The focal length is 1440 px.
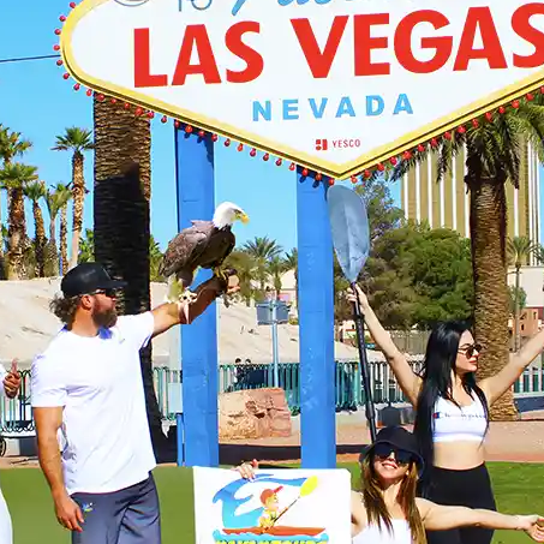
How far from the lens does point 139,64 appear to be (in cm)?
1039

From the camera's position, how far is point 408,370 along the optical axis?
726 centimetres

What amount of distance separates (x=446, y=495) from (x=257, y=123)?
397 cm

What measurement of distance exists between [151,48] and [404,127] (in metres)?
1.93

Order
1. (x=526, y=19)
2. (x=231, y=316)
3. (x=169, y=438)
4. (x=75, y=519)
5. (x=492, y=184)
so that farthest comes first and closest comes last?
(x=231, y=316) > (x=492, y=184) > (x=169, y=438) > (x=526, y=19) > (x=75, y=519)

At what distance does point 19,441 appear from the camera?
22530 mm

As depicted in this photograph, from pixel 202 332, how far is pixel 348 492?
938 centimetres

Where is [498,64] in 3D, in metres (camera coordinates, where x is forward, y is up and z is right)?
(9.84, 1.41, 1.54)

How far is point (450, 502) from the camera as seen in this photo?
7.01 meters

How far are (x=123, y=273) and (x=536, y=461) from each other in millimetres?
6426

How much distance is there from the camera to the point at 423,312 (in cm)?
7812

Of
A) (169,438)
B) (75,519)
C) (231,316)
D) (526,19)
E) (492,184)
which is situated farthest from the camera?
(231,316)

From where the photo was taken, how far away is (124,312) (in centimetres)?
2075

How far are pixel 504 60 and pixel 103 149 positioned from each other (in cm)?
1097

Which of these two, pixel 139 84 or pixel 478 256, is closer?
pixel 139 84

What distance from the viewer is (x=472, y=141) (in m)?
28.1

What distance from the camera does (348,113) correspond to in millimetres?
10078

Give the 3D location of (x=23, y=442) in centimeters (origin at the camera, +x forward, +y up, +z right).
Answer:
(2228, -265, -386)

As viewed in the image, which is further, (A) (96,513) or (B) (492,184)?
(B) (492,184)

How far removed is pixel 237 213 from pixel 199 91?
2966mm

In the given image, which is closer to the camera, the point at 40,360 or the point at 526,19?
the point at 40,360

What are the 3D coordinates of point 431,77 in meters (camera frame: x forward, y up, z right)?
(9.90, 1.33, 1.09)

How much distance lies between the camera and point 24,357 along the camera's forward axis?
41.6m
